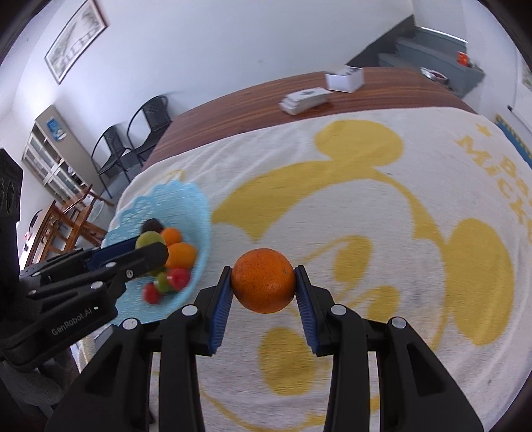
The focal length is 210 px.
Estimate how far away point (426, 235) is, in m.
0.18
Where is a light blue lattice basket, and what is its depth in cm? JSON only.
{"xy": [178, 204], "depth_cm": 28.9}
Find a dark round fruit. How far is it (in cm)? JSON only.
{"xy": [152, 224], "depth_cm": 27.6}
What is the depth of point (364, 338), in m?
0.06
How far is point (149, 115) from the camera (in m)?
1.73
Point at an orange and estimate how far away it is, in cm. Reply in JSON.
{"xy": [263, 278], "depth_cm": 10.2}
